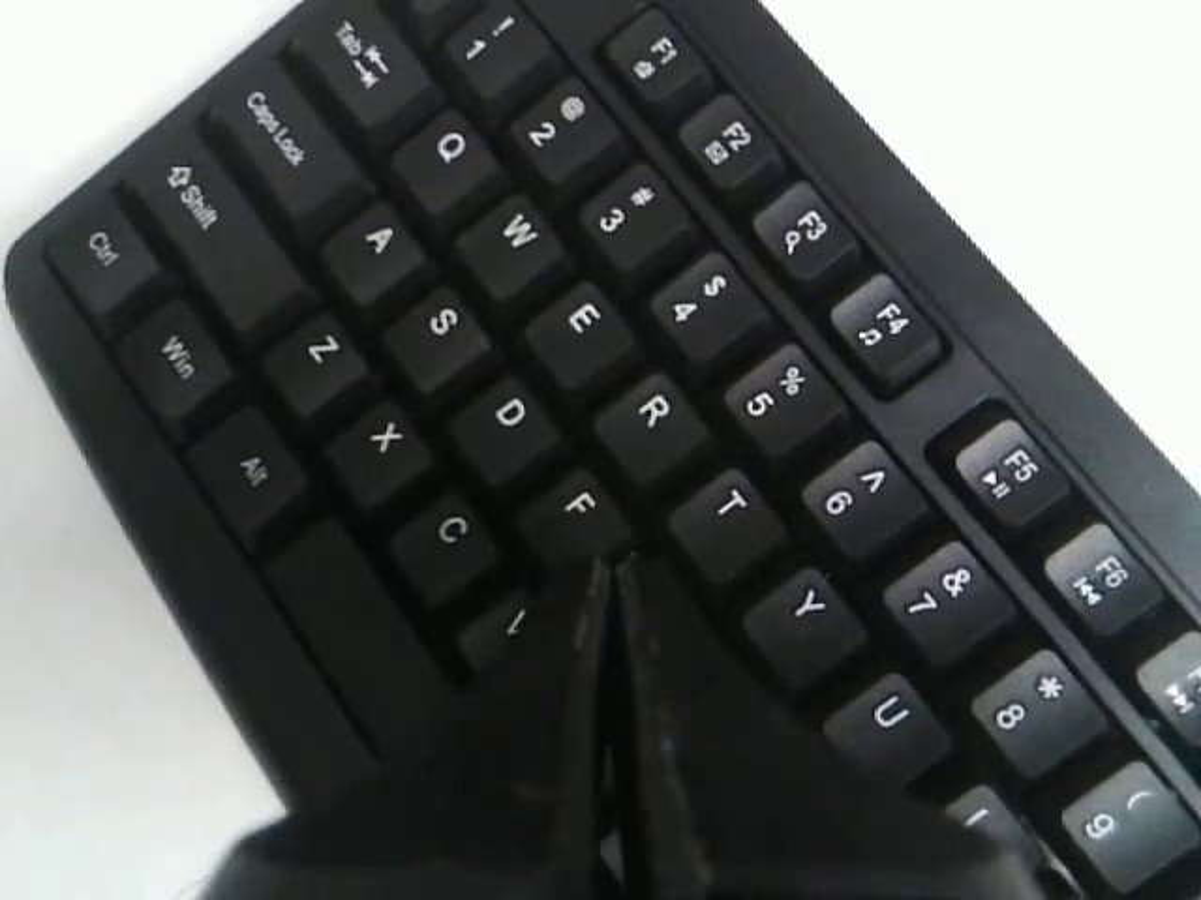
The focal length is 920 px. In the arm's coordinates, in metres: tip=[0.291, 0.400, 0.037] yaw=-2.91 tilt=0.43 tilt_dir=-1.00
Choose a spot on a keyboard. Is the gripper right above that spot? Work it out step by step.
Keyboard: pixel (473, 295)
Going straight down, the gripper lands at: (630, 636)
Gap right in the picture ~ -0.027 m
Gap up in the picture ~ 0.055 m
Picture right, in the arm's axes = (cos(yaw), sin(yaw)) = (cos(-2.91), sin(-2.91)) = (-0.973, -0.230)
Picture up, in the arm's axes = (-sin(yaw), cos(yaw)) = (0.230, -0.973)
Move = gap right * picture right + gap up * picture up = -0.027 * (-0.973, -0.230) + 0.055 * (0.230, -0.973) = (0.039, -0.047) m
New position = tip + move = (0.291, 0.400) + (0.039, -0.047) = (0.330, 0.353) m
Length of the move = sqrt(0.039**2 + (-0.047)**2) = 0.061 m
Lined up (within 0.02 m)? 0.061 >= 0.02, so no
